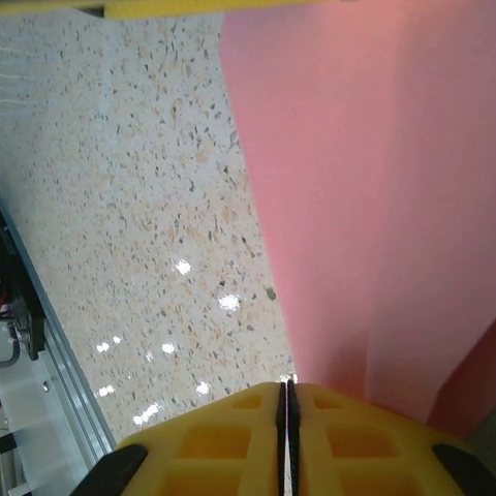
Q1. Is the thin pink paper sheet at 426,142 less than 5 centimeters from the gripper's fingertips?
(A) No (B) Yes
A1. (A)

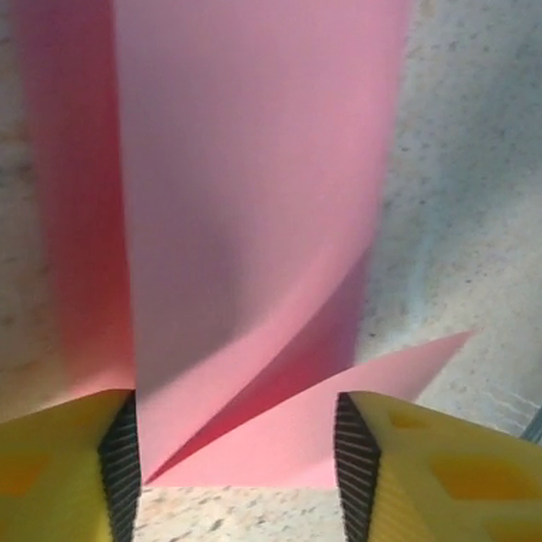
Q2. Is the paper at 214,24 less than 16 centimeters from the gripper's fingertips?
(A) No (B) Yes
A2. (B)

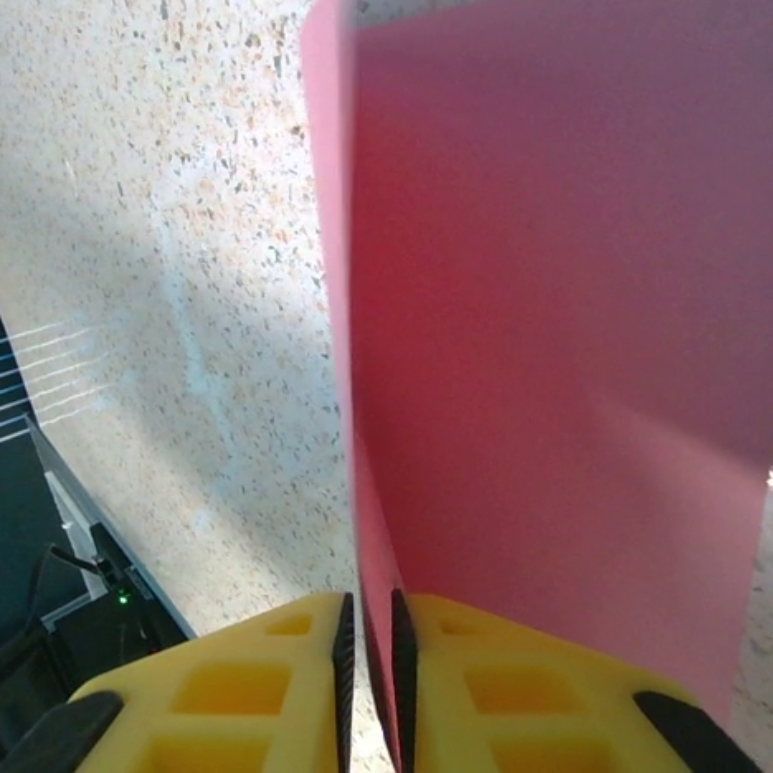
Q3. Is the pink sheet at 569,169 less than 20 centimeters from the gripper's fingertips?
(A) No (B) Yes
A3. (B)

